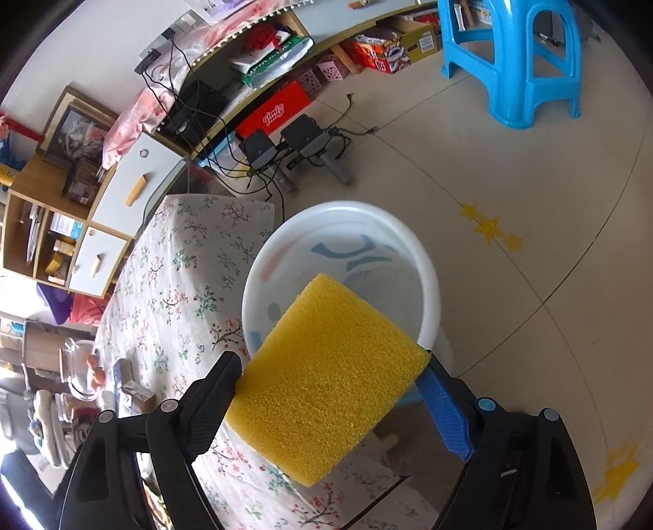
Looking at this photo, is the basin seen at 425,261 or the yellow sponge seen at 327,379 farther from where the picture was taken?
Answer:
the basin
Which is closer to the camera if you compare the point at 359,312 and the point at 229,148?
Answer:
the point at 359,312
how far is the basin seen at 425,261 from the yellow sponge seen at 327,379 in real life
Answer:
approx. 12.0 cm
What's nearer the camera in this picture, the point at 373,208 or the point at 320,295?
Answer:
the point at 320,295
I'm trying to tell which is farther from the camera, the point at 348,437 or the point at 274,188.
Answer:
the point at 274,188
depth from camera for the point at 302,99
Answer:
approx. 72.3 cm
